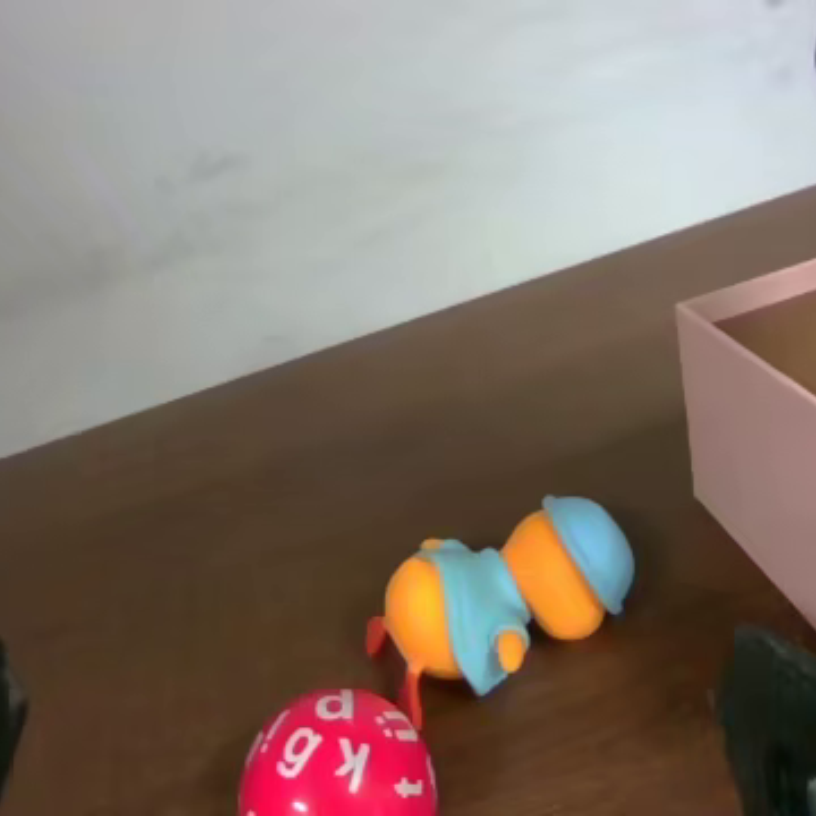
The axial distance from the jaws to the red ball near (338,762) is 7.5 centimeters.
